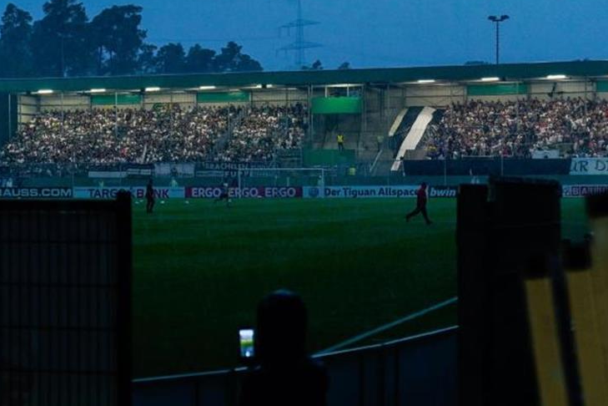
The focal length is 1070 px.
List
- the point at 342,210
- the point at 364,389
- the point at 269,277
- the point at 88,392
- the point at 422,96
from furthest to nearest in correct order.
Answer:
the point at 422,96 → the point at 342,210 → the point at 269,277 → the point at 364,389 → the point at 88,392

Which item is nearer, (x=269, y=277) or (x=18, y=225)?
(x=18, y=225)

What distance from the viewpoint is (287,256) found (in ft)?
72.7

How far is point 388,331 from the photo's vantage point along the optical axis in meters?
13.1

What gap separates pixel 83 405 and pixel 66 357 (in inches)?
7.3

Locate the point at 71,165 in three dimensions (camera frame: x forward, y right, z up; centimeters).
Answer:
(6068, -1308, 209)

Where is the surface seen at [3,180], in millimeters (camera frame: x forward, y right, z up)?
(54917, -15241, 1128)

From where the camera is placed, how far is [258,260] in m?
21.5

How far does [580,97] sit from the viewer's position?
62.3m

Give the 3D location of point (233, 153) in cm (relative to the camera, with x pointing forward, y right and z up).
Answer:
(6582, -434, 305)

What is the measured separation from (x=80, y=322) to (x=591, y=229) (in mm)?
1892

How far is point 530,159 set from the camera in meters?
51.9

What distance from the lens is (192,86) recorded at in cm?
6978

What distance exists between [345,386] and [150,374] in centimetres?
424

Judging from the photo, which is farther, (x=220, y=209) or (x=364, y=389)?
(x=220, y=209)

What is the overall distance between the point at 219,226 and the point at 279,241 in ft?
18.8

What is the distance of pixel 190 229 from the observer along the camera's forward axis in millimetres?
30433

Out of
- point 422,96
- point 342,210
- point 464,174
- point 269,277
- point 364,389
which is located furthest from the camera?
point 422,96

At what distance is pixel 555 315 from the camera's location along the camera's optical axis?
3637 mm

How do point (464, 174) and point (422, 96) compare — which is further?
point (422, 96)

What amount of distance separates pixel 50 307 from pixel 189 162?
58.1 metres

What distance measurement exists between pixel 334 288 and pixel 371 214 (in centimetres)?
2005

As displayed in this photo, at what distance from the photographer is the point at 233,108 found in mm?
70531
